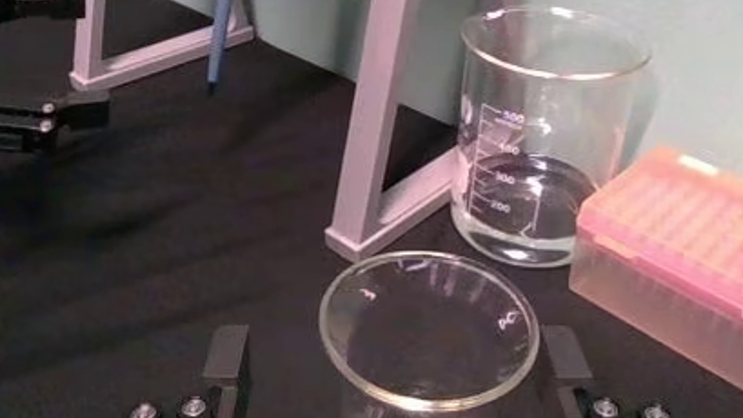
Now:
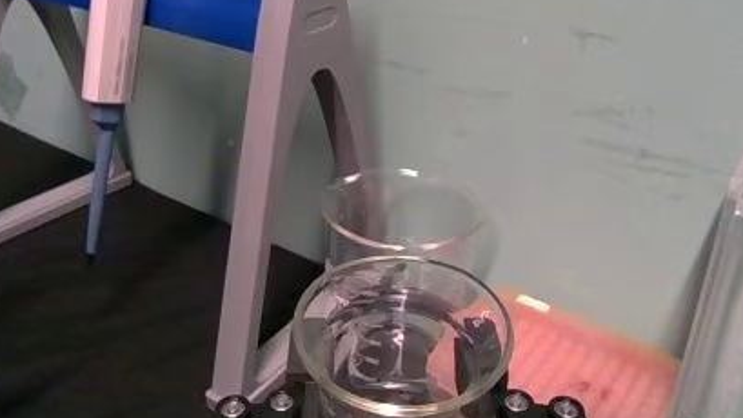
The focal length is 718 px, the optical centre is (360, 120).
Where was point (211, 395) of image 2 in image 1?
[329, 233]
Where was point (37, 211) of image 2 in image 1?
[159, 56]
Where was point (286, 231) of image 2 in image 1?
[412, 86]
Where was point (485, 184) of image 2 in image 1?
[650, 28]
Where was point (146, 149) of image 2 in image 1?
[268, 3]
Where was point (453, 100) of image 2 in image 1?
out of view
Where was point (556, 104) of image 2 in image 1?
out of view
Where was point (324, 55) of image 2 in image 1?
out of view
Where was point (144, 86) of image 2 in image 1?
out of view
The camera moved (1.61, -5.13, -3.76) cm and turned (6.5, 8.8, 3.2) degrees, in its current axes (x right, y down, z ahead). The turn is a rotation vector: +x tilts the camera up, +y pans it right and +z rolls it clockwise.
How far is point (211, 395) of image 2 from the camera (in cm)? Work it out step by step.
In image 1: (329, 233)
Lens distortion: small
Without the rotation = (329, 233) rotated by (-6.5, -8.8, -3.2) degrees = (224, 326)
Disparity in y = 326 − 395 = -69 px
Pixels from centre = 326 − 120 = 206 px
Depth = (focal length × move down − pixels from centre × move ahead) / disparity = (718 × (-5.13) − 206 × (-3.76)) / (-69) = (-3683.34 − (-774.56)) / (-69) = -2908.78 / (-69) = 42.2 cm
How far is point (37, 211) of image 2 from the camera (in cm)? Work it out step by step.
In image 1: (159, 56)
Lens distortion: small
Without the rotation = (159, 56) rotated by (-6.5, -8.8, -3.2) degrees = (33, 152)
Disparity in y = 152 − 211 = -59 px
Pixels from centre = 152 − 120 = 32 px
Depth = (focal length × move down − pixels from centre × move ahead) / disparity = (718 × (-5.13) − 32 × (-3.76)) / (-59) = (-3683.34 − (-120.32)) / (-59) = -3563.02 / (-59) = 60.4 cm
